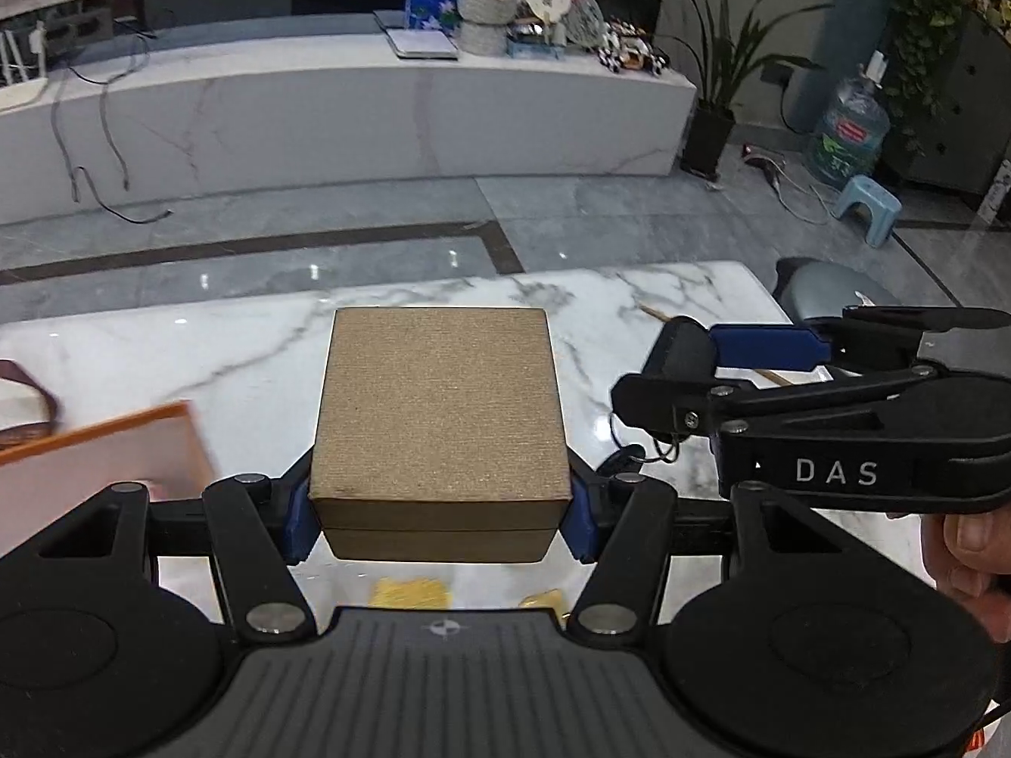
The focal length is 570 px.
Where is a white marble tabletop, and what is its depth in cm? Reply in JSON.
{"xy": [198, 359], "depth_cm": 40.4}
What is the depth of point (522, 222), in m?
1.294
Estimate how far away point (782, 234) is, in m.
1.435
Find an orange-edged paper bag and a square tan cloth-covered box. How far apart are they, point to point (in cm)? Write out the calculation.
Orange-edged paper bag: at (24, 495), depth ≈ 22.0 cm
Square tan cloth-covered box: at (438, 411), depth ≈ 12.8 cm
Gap across the image ≈ 22.4 cm
Depth gap = 22.0 - 12.8 = 9.2 cm
Total distance = √(gap across the image² + depth gap²) = √(22.4² + 9.2²) = 24.2 cm
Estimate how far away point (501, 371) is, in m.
0.136
